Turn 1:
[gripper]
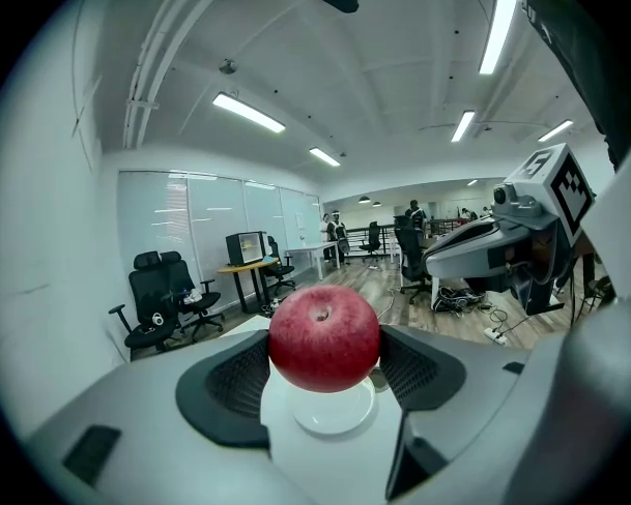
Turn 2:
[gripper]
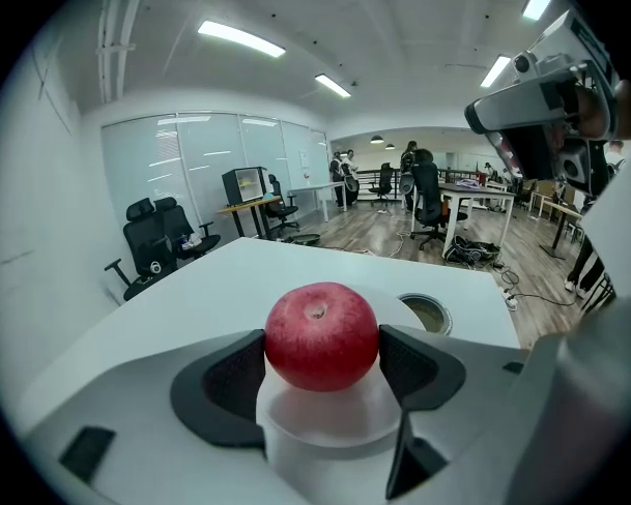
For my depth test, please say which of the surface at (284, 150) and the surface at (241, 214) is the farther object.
The farther one is the surface at (284, 150).
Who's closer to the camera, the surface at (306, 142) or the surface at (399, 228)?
It looks like the surface at (399, 228) is nearer.
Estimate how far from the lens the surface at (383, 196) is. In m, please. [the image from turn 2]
I'd estimate 4.42 m.
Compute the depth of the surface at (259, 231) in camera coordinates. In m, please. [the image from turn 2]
2.63 m, roughly.
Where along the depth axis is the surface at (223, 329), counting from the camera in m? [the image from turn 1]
That's 1.79 m.
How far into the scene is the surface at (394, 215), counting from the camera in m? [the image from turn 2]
About 2.98 m from the camera.
